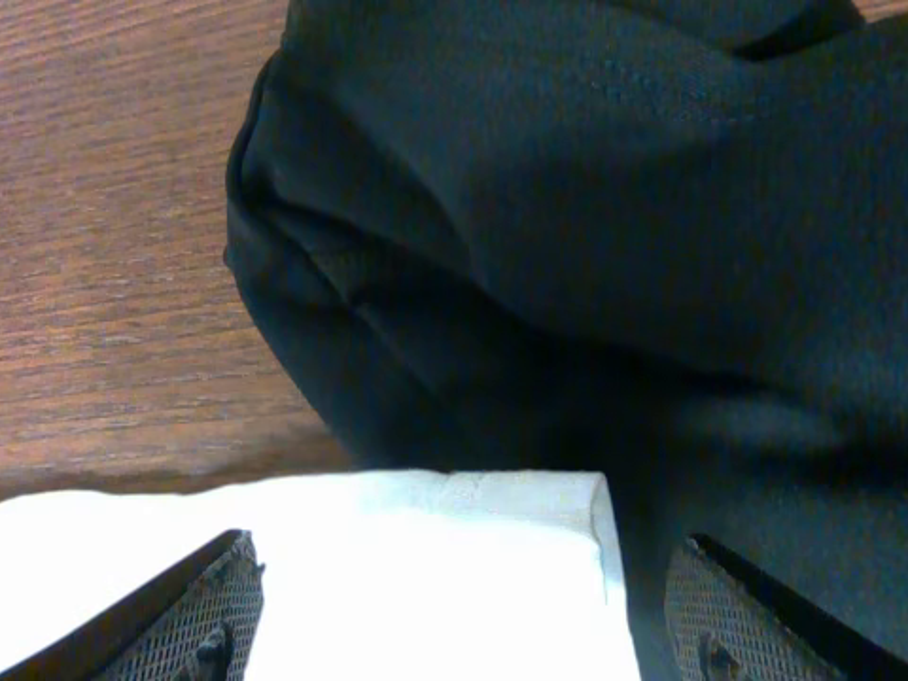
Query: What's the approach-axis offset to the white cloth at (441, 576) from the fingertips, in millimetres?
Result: 15 millimetres ahead.
